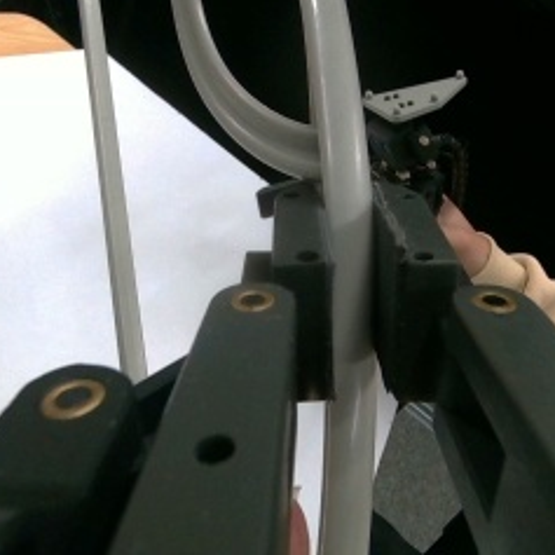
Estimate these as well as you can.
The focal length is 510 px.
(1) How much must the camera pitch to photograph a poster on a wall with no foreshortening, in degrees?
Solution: 35
